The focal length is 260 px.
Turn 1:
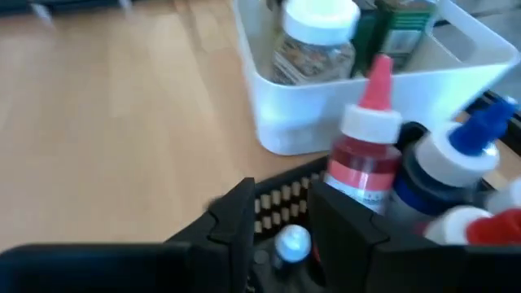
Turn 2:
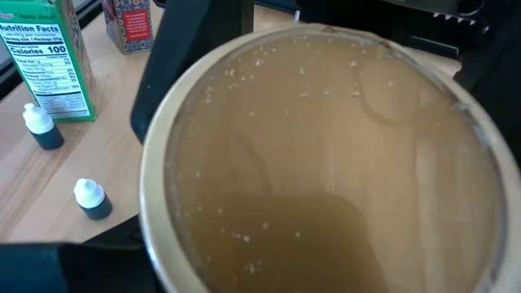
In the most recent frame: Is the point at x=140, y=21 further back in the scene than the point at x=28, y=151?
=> Yes
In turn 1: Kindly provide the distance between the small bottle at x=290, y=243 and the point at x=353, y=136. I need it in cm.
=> 6.6 centimetres
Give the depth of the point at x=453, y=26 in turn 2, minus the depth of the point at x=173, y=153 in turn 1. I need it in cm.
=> -13.1 centimetres
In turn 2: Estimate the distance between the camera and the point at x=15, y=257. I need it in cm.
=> 3.5 centimetres
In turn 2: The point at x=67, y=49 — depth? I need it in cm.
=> 20.8 centimetres
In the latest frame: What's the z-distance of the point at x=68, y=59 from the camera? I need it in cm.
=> 21.4 centimetres
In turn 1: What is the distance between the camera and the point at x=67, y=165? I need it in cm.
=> 21.7 centimetres
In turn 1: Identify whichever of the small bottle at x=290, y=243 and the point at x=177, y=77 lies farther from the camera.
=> The point at x=177, y=77
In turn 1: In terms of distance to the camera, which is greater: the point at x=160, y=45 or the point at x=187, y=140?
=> The point at x=160, y=45
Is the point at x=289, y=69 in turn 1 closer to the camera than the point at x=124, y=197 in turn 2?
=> Yes
